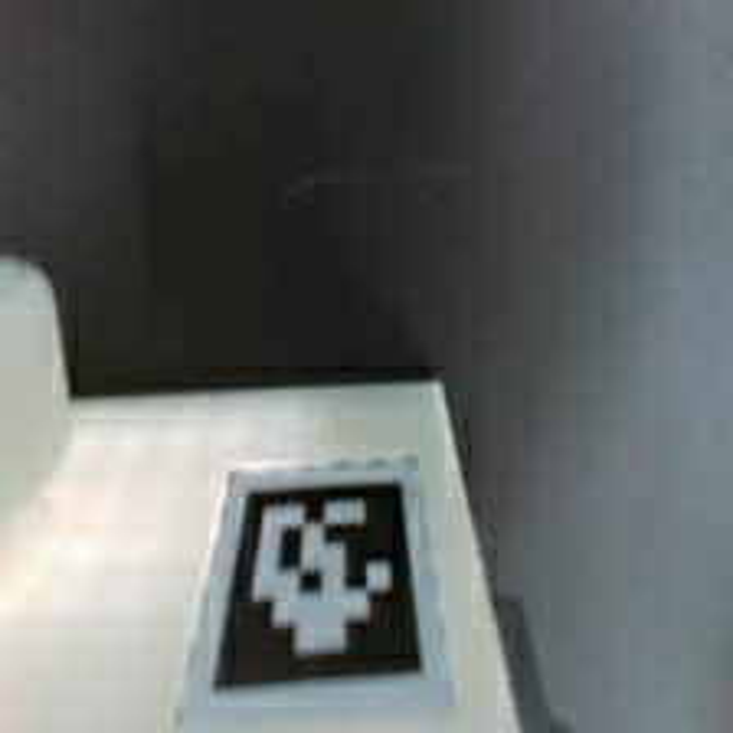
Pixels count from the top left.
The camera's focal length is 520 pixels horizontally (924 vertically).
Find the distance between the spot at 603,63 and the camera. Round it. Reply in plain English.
7 cm from the camera.

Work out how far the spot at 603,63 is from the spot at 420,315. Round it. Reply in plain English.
My estimate is 3 cm.

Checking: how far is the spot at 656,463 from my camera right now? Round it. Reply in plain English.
About 9 cm from the camera.

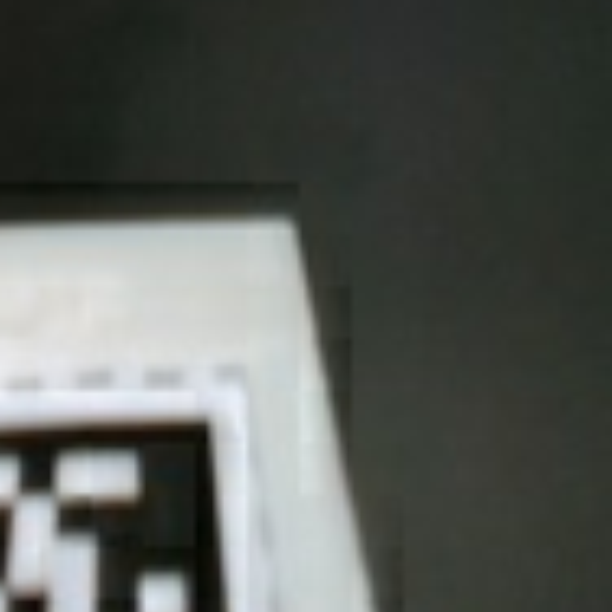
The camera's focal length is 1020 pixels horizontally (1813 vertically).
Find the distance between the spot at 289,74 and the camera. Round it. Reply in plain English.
14 cm from the camera.

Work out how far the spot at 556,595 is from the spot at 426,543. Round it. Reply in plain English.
My estimate is 2 cm.

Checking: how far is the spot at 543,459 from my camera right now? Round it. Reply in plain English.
About 16 cm from the camera.

